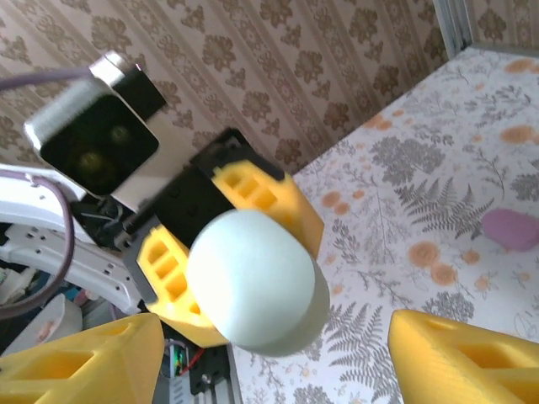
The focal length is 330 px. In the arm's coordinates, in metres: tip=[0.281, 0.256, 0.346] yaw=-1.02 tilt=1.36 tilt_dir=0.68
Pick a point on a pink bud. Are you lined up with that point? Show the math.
Pink bud: pixel (512, 229)
Going straight down, the gripper lands at: (284, 334)
Offset right in the image ≈ 0.148 m
Offset up in the image ≈ 0.221 m
Image right, in the arm's axes = (cos(yaw), sin(yaw)) = (cos(-1.02), sin(-1.02)) = (0.523, -0.852)
Image up, in the arm's axes = (-sin(yaw), cos(yaw)) = (0.852, 0.523)
Move = offset right × image right + offset up × image up = 0.148 × (0.523, -0.852) + 0.221 × (0.852, 0.523) = (0.266, -0.011) m
Target = tip + move = (0.281, 0.256) + (0.266, -0.011) = (0.547, 0.245) m
Distance to move = √(0.266² + (-0.011)²) = 0.266 m
Lined up (within 0.02 m)? 0.266 ≥ 0.02, so no
